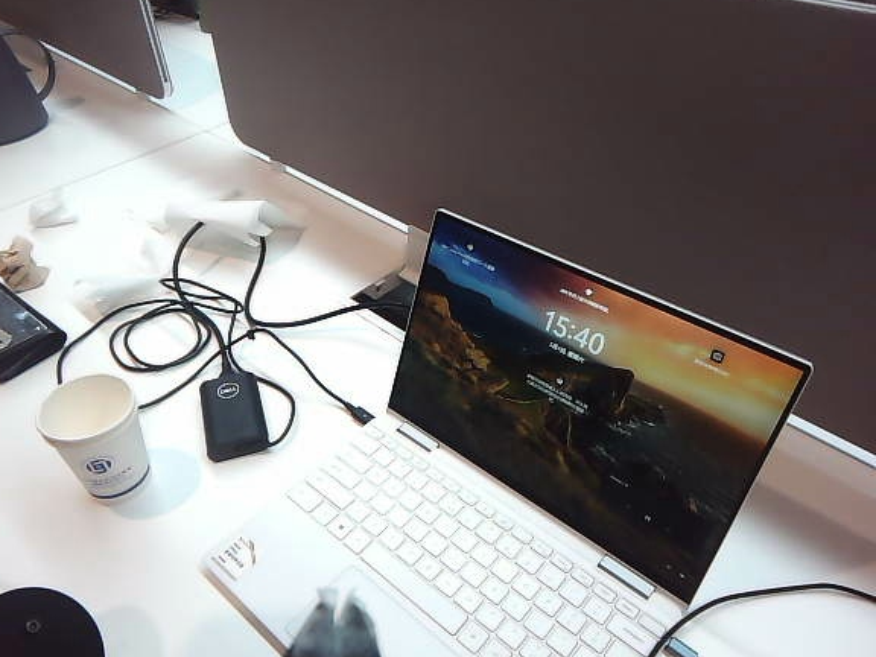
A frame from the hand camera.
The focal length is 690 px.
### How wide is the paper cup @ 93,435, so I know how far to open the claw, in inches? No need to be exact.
3in

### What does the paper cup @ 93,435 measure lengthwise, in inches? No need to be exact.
4in

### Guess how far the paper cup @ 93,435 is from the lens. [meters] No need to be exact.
0.52m

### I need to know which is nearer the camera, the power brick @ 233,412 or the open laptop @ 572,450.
the open laptop

